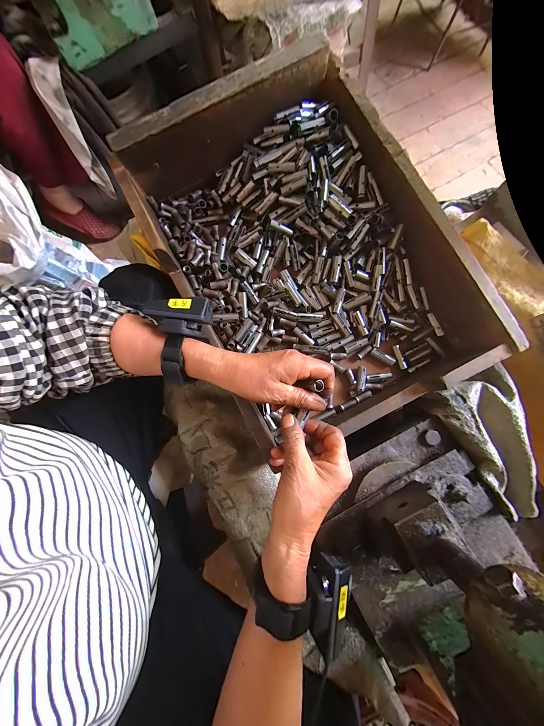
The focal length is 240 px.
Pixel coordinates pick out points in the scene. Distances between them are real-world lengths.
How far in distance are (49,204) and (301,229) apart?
905 mm

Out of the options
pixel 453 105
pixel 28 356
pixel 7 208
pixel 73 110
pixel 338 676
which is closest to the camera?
pixel 28 356

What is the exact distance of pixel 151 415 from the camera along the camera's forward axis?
461 millimetres

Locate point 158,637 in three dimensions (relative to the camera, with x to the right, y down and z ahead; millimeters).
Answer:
(-151, 364, 316)

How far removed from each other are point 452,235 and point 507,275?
8.02 inches

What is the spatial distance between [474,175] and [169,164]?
1085mm

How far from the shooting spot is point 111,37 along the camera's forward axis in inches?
19.42

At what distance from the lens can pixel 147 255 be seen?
1.321ft

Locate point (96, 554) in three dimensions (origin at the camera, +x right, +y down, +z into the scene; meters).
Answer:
(-0.168, 0.183, 0.228)

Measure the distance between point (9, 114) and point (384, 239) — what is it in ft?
2.832

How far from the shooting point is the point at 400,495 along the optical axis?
10.79 inches

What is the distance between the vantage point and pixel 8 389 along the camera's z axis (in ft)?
0.717

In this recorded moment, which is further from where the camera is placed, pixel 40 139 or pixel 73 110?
pixel 40 139

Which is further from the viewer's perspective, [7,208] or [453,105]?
[453,105]

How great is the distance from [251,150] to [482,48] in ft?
4.565

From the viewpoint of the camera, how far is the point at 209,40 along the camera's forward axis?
0.580 meters

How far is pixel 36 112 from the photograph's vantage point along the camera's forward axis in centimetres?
54.8

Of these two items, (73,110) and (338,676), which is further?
(73,110)

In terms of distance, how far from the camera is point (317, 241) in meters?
0.359

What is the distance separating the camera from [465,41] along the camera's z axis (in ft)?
2.998

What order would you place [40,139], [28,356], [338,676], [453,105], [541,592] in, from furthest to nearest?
[453,105]
[40,139]
[338,676]
[28,356]
[541,592]

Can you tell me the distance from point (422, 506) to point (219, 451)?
258 mm

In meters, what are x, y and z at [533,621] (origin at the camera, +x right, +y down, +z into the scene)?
(0.128, 0.126, 0.116)
